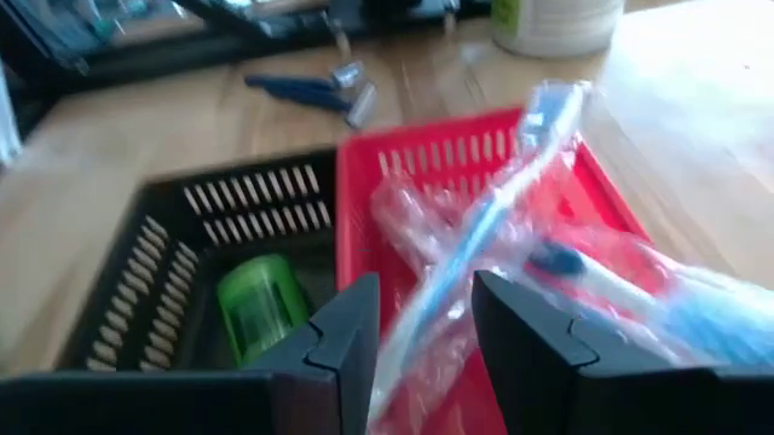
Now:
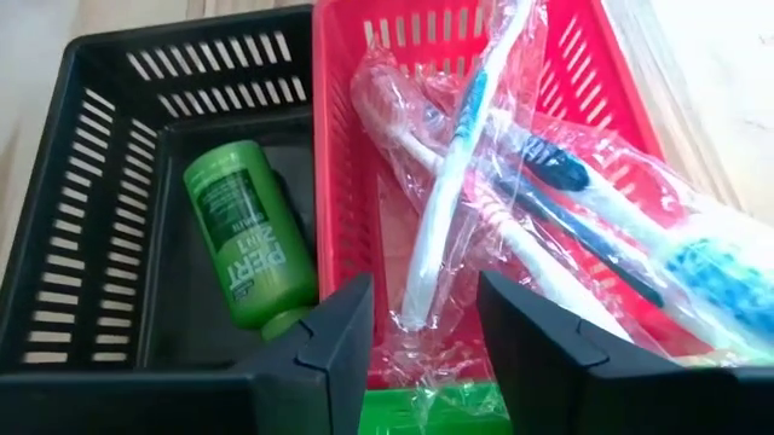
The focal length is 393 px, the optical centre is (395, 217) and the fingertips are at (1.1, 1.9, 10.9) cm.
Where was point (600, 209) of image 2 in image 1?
[598, 291]
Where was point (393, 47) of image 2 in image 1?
[405, 173]
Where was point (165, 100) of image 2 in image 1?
[208, 226]
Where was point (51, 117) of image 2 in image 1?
[115, 238]
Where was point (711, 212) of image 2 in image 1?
[698, 278]
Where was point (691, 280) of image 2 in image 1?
[687, 336]
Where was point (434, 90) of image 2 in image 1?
[441, 205]
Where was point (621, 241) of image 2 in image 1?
[619, 315]
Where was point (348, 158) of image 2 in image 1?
[368, 263]
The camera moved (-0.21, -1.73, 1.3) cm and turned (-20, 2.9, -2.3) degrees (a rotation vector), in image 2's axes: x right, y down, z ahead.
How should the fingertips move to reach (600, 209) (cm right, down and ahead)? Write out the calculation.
Same point in image 1: (598, 291)
Lens distortion: small
With the camera's turn undone = (598, 291) rotated by (20, -2.9, 2.3) degrees = (572, 160)
Parallax in y = 160 - 209 = -49 px
Pixels from centre = 160 - 217 = -57 px
Depth = (focal length * move down - pixels from centre * move ahead) / parallax = (393 * (-1.73) - (-57) * 1.3) / (-49) = (-679.89 - (-74.1)) / (-49) = -605.79 / (-49) = 12.4 cm
Right of the camera = (x - centre x) * depth / focal length = (600 - 395) * 12.4 / 393 = 6.5 cm
Down from the camera = (y - centre y) * depth / focal length = (209 - 217) * 12.4 / 393 = -0.3 cm
Offset = (right, down, depth) - fingertips = (6.5, -0.3, 12.4) - (1.1, 1.9, 10.9) = (5.4, -2.2, 1.5) cm
Between the fingers? no
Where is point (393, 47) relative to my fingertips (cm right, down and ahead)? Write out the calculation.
Same point in image 1: (405, 173)
Lens distortion: small
With the camera's turn undone = (405, 173) rotated by (20, -2.9, 2.3) degrees = (390, 22)
Parallax in y = 22 - 47 = -25 px
Pixels from centre = 22 - 217 = -195 px
Depth = (focal length * move down - pixels from centre * move ahead) / parallax = (393 * (-1.73) - (-195) * 1.3) / (-25) = (-679.89 - (-253.5)) / (-25) = -426.39 / (-25) = 17.1 cm
Right of the camera = (x - centre x) * depth / focal length = (393 - 395) * 17.1 / 393 = -0.1 cm
Down from the camera = (y - centre y) * depth / focal length = (47 - 217) * 17.1 / 393 = -7.4 cm
Offset = (right, down, depth) - fingertips = (-0.1, -7.4, 17.1) - (1.1, 1.9, 10.9) = (-1.2, -9.3, 6.2) cm
Between the fingers? no
